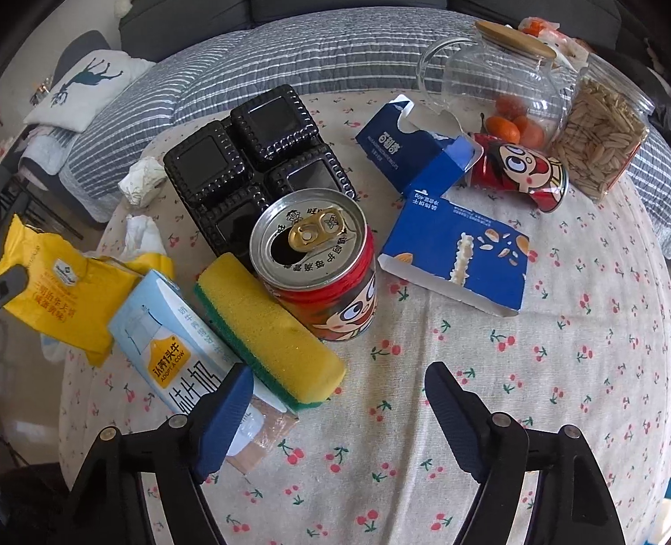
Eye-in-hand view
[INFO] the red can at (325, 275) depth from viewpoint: 99 mm
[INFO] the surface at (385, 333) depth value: 164 mm
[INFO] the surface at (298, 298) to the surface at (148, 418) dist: 185 mm
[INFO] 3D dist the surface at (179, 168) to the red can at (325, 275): 130 mm
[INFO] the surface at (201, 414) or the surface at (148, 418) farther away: the surface at (148, 418)
